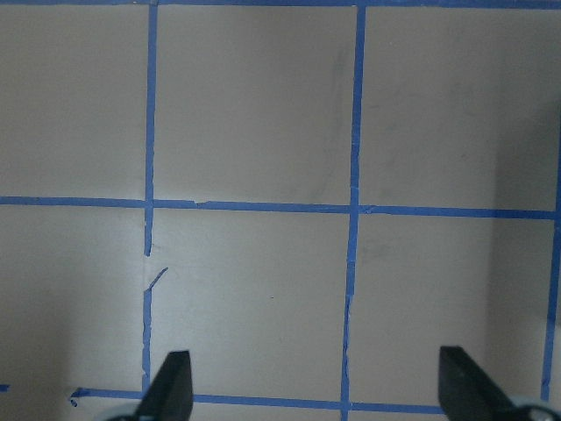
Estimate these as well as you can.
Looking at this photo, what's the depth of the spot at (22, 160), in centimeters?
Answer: 49.4cm
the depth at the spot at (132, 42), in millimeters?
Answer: 480mm
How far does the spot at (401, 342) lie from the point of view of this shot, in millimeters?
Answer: 490mm
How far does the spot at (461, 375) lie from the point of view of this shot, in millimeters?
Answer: 127mm
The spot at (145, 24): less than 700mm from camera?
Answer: yes
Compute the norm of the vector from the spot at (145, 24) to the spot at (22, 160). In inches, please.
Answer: 8.8in
